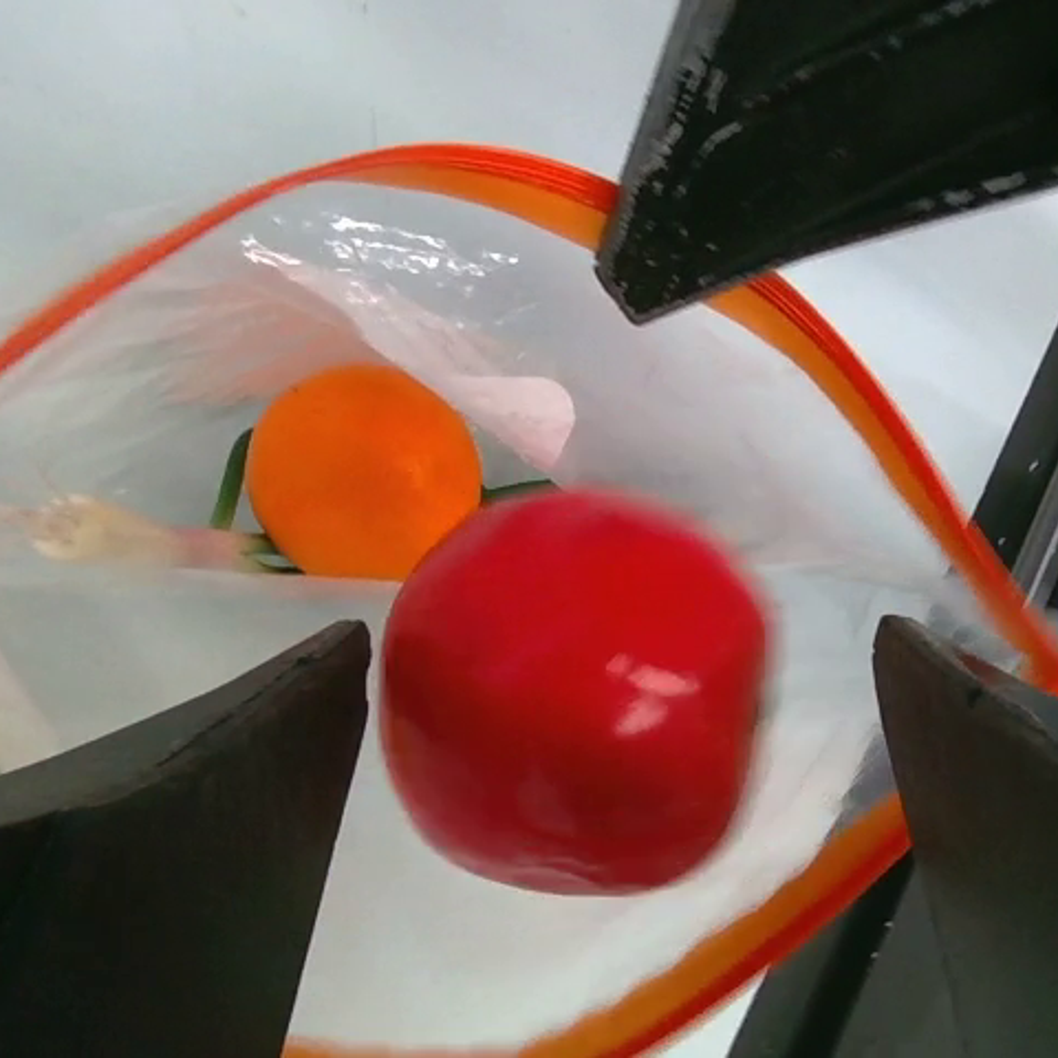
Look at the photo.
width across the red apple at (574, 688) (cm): 6
